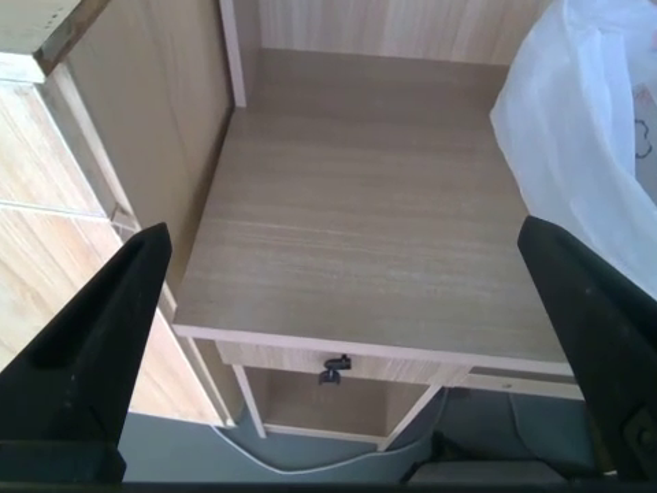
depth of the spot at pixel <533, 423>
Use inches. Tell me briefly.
The spot at pixel <533, 423> lies at roughly 41.1 in from the camera.

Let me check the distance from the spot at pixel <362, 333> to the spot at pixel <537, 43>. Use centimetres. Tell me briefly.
The distance from the spot at pixel <362, 333> to the spot at pixel <537, 43> is 33.8 cm.

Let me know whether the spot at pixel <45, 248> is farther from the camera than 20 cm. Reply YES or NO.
YES

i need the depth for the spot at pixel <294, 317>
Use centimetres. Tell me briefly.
The camera is separated from the spot at pixel <294, 317> by 42.2 cm.

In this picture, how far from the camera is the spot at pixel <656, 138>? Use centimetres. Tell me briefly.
Measured from the camera, the spot at pixel <656, 138> is 50.8 cm away.

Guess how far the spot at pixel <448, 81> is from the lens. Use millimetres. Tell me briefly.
The range from the camera to the spot at pixel <448, 81> is 648 mm.

